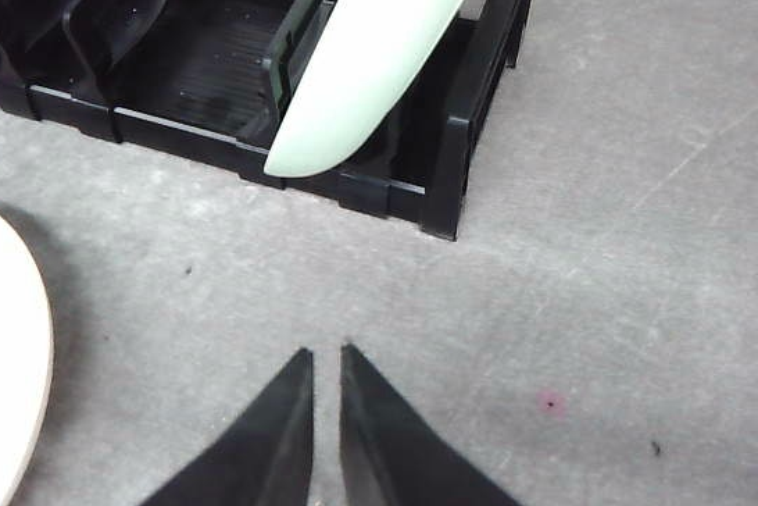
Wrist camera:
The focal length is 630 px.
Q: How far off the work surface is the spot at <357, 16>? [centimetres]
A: It's 13.9 centimeters up.
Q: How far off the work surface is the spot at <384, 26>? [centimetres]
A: It's 13.3 centimeters up.
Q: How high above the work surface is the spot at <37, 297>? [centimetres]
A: Its height is 2.4 centimeters.
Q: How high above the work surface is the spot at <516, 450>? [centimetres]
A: Its height is 0.0 centimeters.
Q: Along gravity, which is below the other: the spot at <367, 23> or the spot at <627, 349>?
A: It's the spot at <627, 349>.
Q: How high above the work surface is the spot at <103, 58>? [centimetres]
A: Its height is 4.8 centimeters.
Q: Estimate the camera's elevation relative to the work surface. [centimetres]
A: The camera is at 24.5 centimeters.
